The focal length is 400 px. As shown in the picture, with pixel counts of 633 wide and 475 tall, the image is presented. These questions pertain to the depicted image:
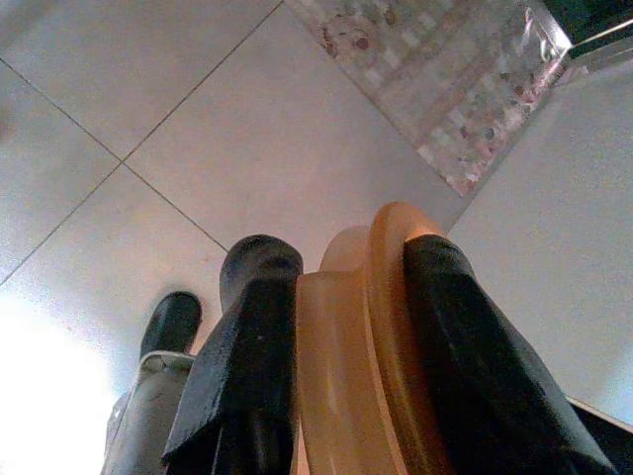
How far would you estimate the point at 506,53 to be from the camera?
0.76m

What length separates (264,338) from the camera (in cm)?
6.7

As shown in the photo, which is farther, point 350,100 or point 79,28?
point 350,100

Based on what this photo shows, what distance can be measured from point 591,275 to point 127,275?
60.7 cm

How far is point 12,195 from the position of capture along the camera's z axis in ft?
1.78

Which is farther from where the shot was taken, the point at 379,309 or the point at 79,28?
the point at 79,28

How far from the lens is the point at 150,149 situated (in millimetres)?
591

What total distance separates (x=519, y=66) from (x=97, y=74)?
734 mm

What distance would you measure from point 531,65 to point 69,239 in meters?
0.86

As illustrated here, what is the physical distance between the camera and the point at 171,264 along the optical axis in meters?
0.61

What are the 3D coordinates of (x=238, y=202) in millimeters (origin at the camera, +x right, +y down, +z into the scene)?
(-134, -55, 632)

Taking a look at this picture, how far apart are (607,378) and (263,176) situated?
503mm

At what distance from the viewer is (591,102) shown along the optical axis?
67.7cm

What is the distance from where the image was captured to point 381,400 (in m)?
0.07

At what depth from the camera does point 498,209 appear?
26.57 inches

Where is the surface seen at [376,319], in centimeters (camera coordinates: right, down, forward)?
(0.9, 1.5, 7.3)

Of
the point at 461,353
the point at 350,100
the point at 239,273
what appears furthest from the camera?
the point at 350,100
